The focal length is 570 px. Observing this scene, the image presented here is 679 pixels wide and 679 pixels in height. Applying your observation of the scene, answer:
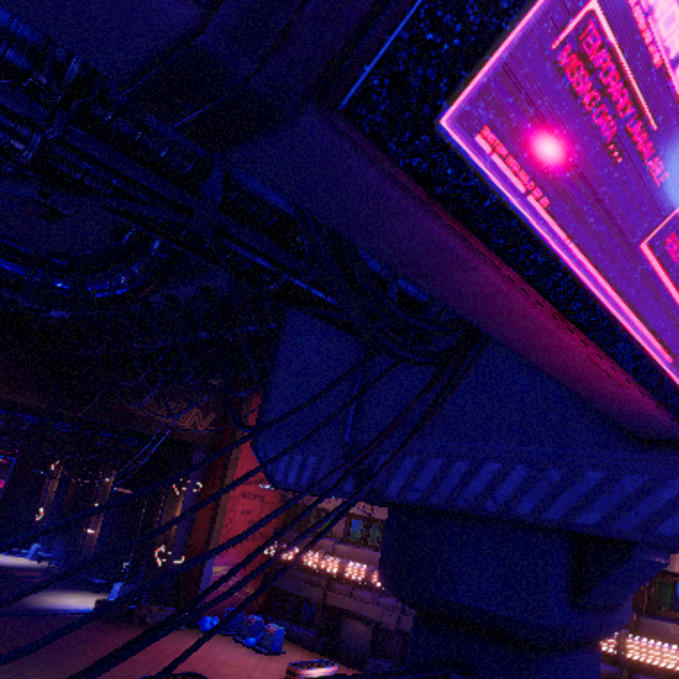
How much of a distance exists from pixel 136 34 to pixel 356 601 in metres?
28.3

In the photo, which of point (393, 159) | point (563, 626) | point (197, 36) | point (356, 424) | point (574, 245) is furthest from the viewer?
point (356, 424)

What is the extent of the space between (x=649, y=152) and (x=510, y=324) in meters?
1.05

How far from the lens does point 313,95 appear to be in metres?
1.87

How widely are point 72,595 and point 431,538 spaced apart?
103 feet

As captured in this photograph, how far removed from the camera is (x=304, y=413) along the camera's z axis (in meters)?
11.3

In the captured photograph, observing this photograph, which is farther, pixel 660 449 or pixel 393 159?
pixel 660 449

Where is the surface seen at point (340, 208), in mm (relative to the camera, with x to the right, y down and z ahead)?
(21, -502, 2358)

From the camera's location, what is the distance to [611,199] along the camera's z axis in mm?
2638

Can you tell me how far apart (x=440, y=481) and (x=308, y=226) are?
4582mm

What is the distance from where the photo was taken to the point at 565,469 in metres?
5.75

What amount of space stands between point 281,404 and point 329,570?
19.1 m

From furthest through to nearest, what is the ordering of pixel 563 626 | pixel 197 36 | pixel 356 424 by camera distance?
pixel 356 424, pixel 563 626, pixel 197 36

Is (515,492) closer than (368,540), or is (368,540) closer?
(515,492)

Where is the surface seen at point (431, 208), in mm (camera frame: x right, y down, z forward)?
(360, -482, 2204)

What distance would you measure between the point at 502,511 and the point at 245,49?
20.2 feet

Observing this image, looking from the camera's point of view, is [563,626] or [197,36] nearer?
[197,36]

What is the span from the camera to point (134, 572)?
33871 millimetres

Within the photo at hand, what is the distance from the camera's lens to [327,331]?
38.1 feet

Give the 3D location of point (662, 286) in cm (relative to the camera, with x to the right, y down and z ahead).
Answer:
(191, -31, 322)

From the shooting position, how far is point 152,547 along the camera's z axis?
32123 millimetres

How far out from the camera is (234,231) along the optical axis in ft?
18.7

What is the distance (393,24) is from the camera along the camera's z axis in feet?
5.80
